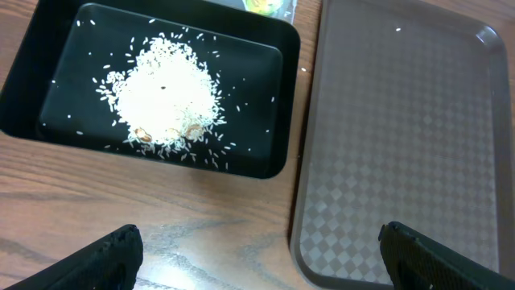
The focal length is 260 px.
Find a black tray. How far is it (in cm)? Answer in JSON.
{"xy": [67, 49], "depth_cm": 29.0}
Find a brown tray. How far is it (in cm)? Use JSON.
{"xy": [406, 160], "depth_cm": 34.1}
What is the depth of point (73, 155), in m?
0.272
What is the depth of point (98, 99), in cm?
28.4
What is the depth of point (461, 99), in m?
0.379
